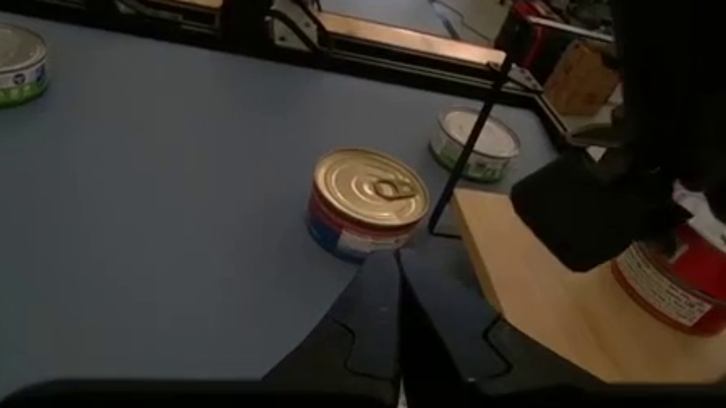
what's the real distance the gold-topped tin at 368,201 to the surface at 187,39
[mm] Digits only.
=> 311
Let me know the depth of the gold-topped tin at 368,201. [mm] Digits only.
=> 370
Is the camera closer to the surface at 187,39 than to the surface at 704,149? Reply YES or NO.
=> NO
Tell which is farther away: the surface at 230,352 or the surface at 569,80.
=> surface at 569,80
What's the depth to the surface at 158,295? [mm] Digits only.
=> 309
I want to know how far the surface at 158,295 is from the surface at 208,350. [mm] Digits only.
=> 47
